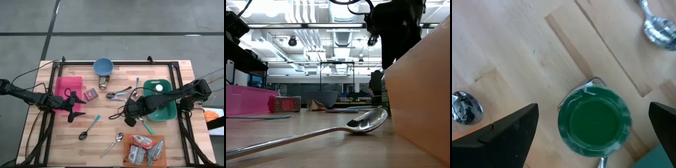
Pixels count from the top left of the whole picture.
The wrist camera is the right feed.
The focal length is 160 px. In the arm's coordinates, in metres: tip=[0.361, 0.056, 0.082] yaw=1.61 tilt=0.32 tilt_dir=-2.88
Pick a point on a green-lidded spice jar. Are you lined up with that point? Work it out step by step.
Green-lidded spice jar: at (594, 120)
Spot straight below the gripper: (598, 111)
Error right in the picture ≈ -0.002 m
Error up in the picture ≈ -0.001 m
Picture right, in the arm's axes = (cos(yaw), sin(yaw)) = (cos(1.61), sin(1.61)) = (-0.039, 0.999)
Picture up, in the arm's axes = (-sin(yaw), cos(yaw)) = (-0.999, -0.039)
Move = error right × picture right + error up × picture up = -0.002 × (-0.039, 0.999) + (-0.001) × (-0.999, -0.039) = (0.001, -0.002) m
Goal = tip + move = (0.361, 0.056) + (0.001, -0.002) = (0.362, 0.054) m
Distance to move = √(0.001² + (-0.002)²) = 0.002 m
Lined up (within 0.02 m)? 0.002 < 0.02, so yes
